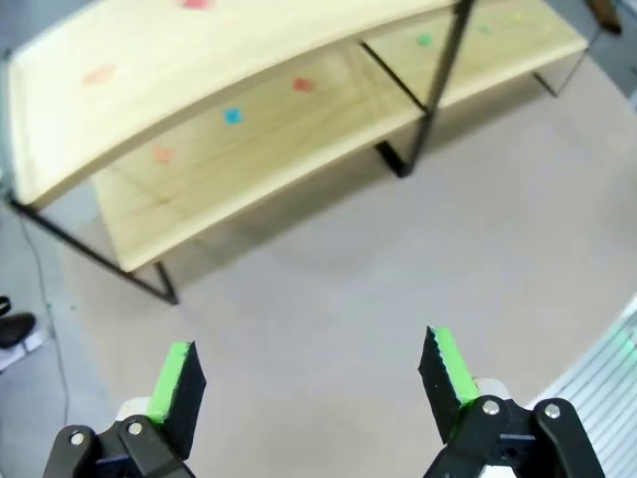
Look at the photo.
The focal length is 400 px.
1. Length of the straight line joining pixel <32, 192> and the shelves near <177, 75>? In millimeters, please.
136
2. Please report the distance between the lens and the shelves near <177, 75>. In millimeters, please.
261
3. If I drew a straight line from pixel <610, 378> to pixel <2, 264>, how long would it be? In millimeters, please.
2248
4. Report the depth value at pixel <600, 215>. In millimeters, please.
596
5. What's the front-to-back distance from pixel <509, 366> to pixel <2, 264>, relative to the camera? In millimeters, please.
929
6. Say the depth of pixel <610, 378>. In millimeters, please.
631
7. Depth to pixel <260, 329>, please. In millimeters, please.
544
